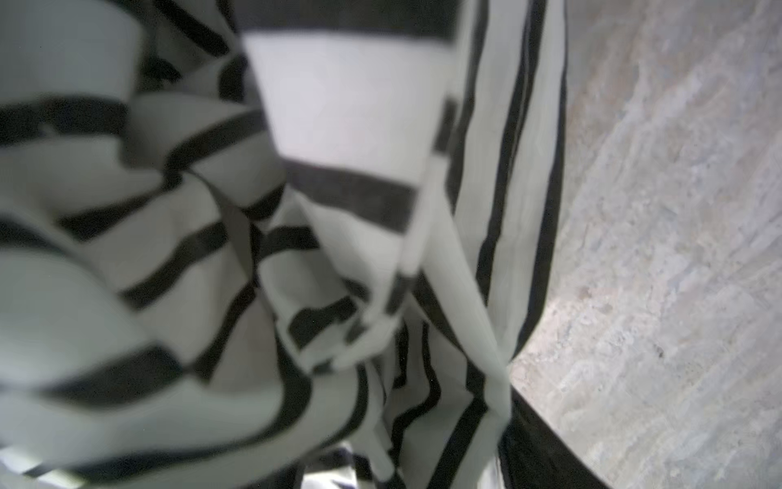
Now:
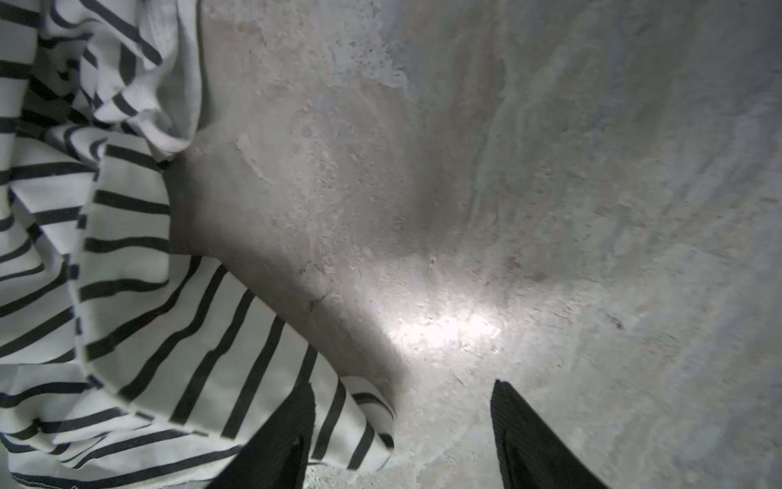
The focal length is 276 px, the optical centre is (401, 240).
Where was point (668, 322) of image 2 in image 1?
[699, 352]
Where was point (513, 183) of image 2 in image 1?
[609, 210]
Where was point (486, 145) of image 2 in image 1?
[594, 164]
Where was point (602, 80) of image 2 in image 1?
[725, 115]
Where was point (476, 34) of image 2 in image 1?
[619, 25]
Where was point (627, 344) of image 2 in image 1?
[662, 370]
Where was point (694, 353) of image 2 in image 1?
[710, 377]
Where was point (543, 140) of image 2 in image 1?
[652, 168]
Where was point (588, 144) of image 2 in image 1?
[690, 180]
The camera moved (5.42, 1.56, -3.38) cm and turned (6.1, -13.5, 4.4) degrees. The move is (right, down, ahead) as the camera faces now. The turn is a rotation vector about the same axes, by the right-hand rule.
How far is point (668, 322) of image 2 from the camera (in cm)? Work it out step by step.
Same point in image 1: (699, 352)
Lens distortion: small
Corrected for the turn = (699, 352) rotated by (-6.1, 13.5, -4.4) degrees = (938, 405)
Shift in x = 938 - 668 = 270 px
Pixels from centre = 938 - 401 = 537 px
Depth = (focal length * move right - pixels from centre * move ahead) / shift = (276 * 5.42 - 537 * (-3.38)) / 270 = (1495.92 - (-1815.06)) / 270 = 3310.98 / 270 = 12.3 cm
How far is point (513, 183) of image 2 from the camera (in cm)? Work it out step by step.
Same point in image 1: (609, 210)
Lens distortion: small
Corrected for the turn = (609, 210) rotated by (-6.1, 13.5, -4.4) degrees = (730, 213)
Shift in x = 730 - 513 = 217 px
Pixels from centre = 730 - 401 = 329 px
Depth = (focal length * move right - pixels from centre * move ahead) / shift = (276 * 5.42 - 329 * (-3.38)) / 217 = (1495.92 - (-1112.02)) / 217 = 2607.94 / 217 = 12.0 cm
